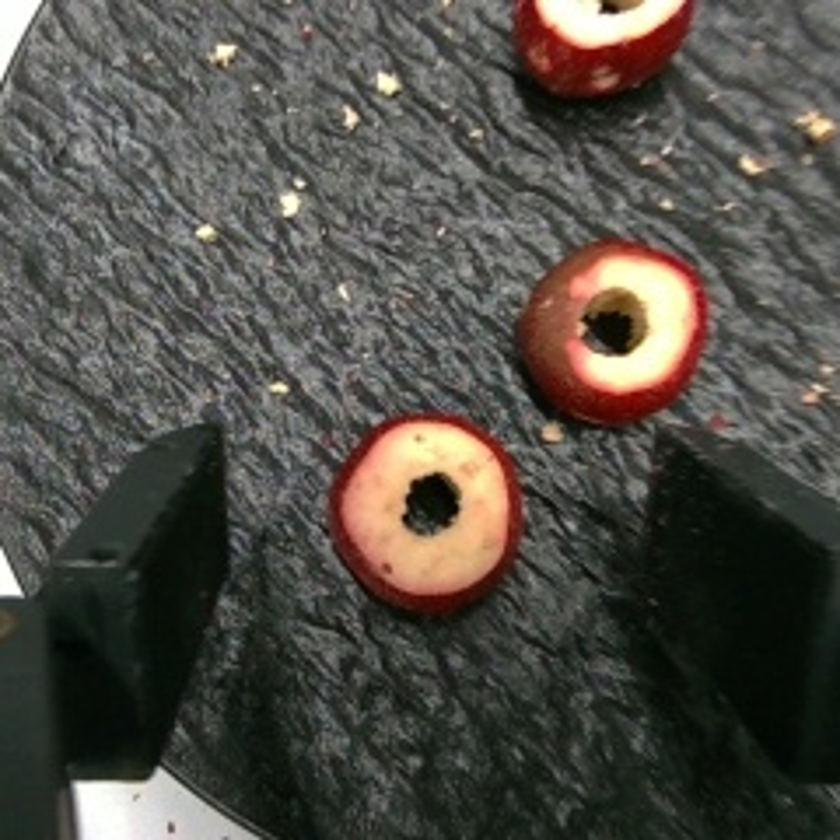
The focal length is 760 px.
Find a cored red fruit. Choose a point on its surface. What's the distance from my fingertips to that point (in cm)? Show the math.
Where the fingertips would meet: at (429, 463), depth: about 11.2 cm
Cored red fruit: at (425, 495), depth: about 12.2 cm
Forward = object depth - fingertip depth = 12.2 - 11.2 = 1.0 cm
Right of the fingertips: about 0.0 cm
Down from the fingertips: about 0.6 cm
Straight-line distance = sqrt(forward^2 + right^2 + down^2) = sqrt(1.0^2 + 0.0^2 + 0.6^2) = 1.2 cm
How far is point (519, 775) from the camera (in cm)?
11.9
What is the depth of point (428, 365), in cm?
13.8
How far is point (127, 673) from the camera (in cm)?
6.9
